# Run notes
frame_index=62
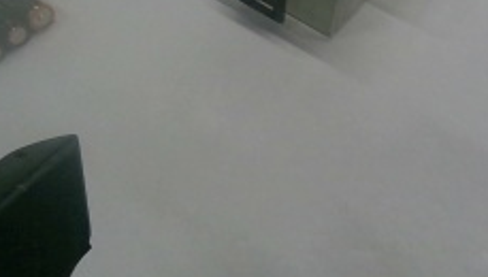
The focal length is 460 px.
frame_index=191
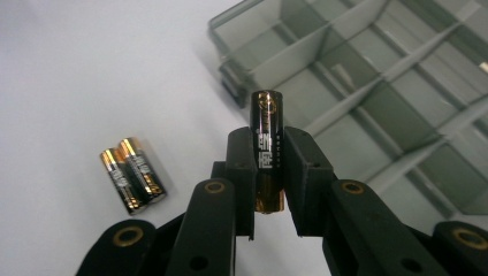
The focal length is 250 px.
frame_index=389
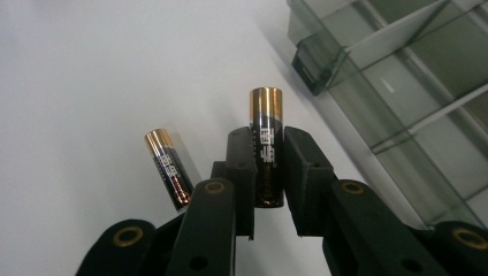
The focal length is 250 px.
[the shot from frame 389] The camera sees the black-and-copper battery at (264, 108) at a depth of 96 mm.
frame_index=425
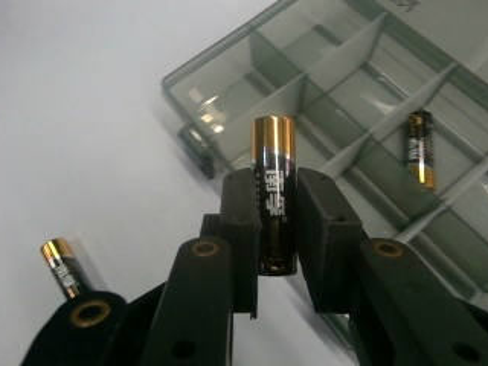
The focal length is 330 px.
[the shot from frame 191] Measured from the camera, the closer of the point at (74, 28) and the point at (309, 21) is the point at (309, 21).
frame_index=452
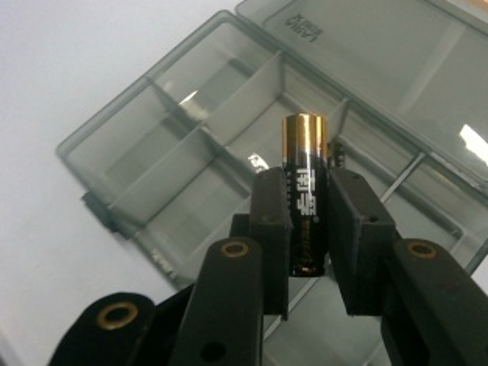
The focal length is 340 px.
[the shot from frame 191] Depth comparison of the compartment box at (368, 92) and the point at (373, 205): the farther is the compartment box at (368, 92).
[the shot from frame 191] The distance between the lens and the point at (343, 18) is 165 mm.
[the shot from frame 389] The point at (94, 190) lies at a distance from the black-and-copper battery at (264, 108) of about 125 mm.
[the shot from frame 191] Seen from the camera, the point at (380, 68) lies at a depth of 194 mm.
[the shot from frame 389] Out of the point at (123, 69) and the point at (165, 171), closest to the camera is the point at (165, 171).
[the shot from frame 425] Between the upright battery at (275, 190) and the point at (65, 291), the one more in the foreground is the upright battery at (275, 190).
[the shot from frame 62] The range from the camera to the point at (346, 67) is 220 mm.
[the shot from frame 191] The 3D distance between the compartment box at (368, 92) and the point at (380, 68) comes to 49 mm.
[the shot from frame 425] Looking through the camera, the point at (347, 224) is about 72 mm away.
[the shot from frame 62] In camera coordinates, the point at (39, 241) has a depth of 76 mm.
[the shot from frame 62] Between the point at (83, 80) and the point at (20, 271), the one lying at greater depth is the point at (83, 80).
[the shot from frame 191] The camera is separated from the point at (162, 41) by 215 mm.
